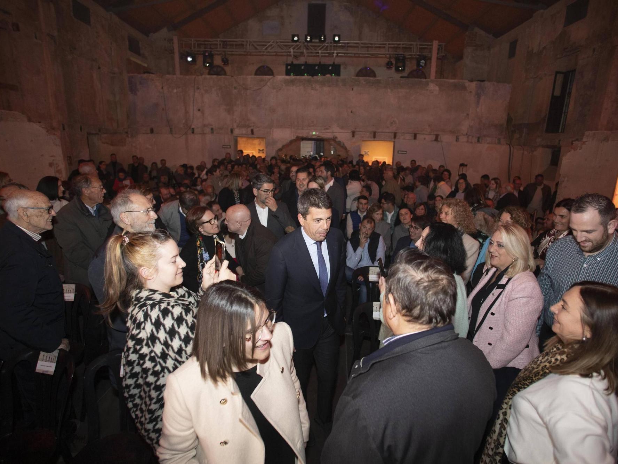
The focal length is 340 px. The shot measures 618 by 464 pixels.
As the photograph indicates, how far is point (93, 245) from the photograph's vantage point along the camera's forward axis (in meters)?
3.31

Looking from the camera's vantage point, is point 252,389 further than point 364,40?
No

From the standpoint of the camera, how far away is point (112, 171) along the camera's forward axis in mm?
11454

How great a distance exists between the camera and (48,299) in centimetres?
236

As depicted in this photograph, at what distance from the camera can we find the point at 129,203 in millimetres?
2733

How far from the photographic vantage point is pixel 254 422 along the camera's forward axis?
4.72 feet

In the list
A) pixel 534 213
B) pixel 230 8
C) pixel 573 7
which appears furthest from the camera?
pixel 230 8

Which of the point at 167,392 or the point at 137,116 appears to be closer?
the point at 167,392

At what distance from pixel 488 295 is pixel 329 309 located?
1106mm

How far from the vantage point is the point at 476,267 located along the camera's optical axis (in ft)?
10.2

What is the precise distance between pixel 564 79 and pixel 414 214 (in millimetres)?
9376

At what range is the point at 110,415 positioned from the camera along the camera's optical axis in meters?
2.79

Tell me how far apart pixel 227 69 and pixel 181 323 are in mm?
19629

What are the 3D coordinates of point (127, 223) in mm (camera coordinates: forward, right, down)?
(2730, -1439, -70)

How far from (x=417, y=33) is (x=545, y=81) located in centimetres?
879

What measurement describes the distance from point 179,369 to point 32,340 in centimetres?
147

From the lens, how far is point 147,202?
2786 millimetres

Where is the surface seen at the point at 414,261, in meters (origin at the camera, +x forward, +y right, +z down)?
(1.32, 0.42, 0.12)

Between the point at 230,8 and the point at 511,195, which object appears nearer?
the point at 511,195

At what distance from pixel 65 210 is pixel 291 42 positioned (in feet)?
53.0

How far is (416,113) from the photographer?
43.7 feet

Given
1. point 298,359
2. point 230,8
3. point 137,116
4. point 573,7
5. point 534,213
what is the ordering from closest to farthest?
1. point 298,359
2. point 534,213
3. point 573,7
4. point 137,116
5. point 230,8

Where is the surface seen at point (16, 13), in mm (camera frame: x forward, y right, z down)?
(8279, -6962, -5212)
